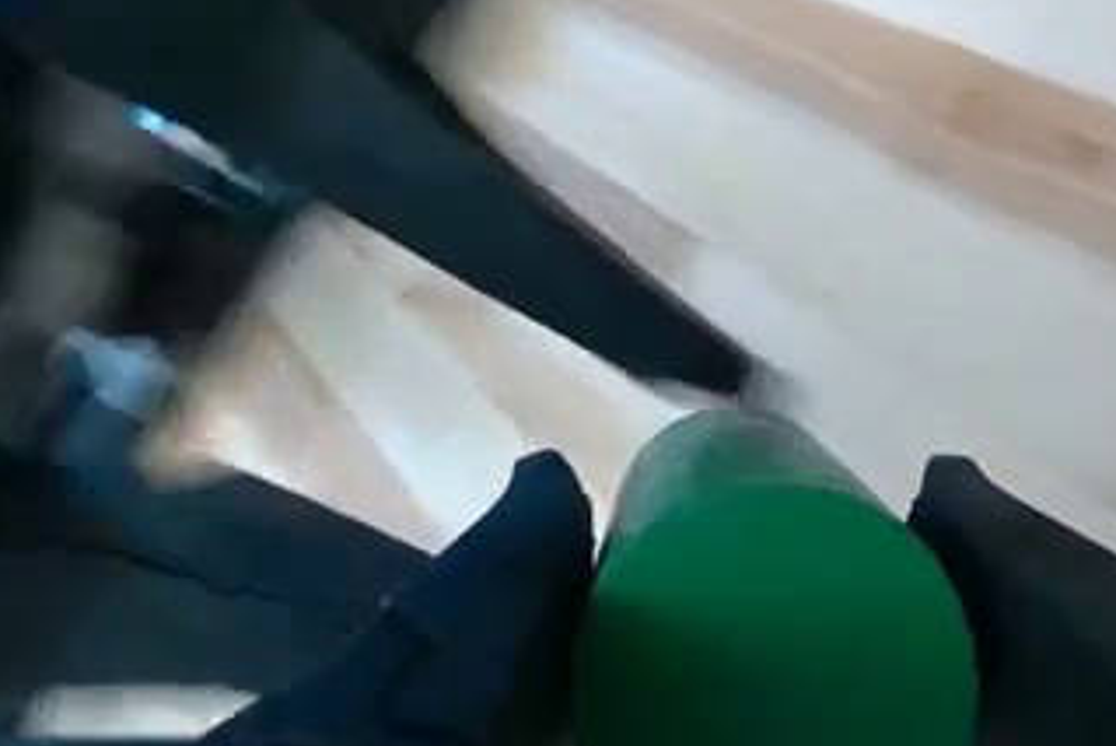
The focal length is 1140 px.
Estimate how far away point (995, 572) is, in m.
0.08
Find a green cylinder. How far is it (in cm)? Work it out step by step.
Pixel: (778, 649)
Edges: (588, 604), (975, 715)
Size in the image = √((975 - 588)² + (715 - 604)²) = 403 px
Actual size ≈ 2.8 cm
Distance from the camera = focal length · actual size / size in the image = 1140 · 2.8 / 403 = 7.9 cm
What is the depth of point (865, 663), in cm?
7.9
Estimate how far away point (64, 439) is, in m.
0.14
